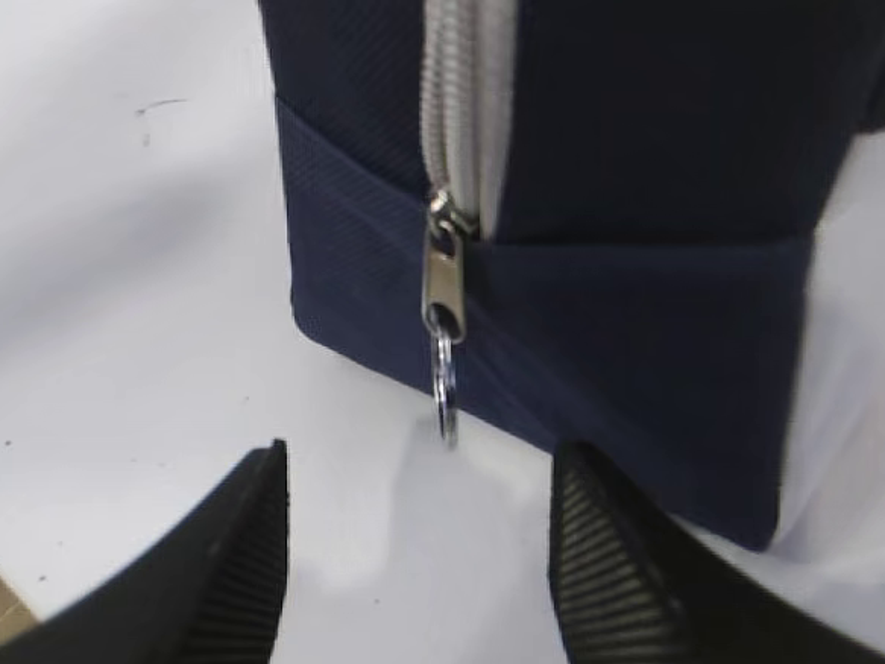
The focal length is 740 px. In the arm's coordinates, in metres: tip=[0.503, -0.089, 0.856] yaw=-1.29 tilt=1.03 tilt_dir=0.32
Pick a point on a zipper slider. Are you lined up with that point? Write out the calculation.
Zipper slider: at (451, 231)
Going straight down, the gripper lands at: (433, 610)
Gap right in the picture ≈ 0.008 m
Gap up in the picture ≈ 0.038 m
Picture right, in the arm's axes = (cos(yaw), sin(yaw)) = (cos(-1.29), sin(-1.29)) = (0.277, -0.961)
Picture up, in the arm's axes = (-sin(yaw), cos(yaw)) = (0.961, 0.277)
Move = gap right × picture right + gap up × picture up = 0.008 × (0.277, -0.961) + 0.038 × (0.961, 0.277) = (0.039, 0.003) m
Target = tip + move = (0.503, -0.089) + (0.039, 0.003) = (0.542, -0.086) m
Length of the move = √(0.039² + 0.003²) = 0.039 m
Lined up (within 0.02 m)? 0.039 ≥ 0.02, so no
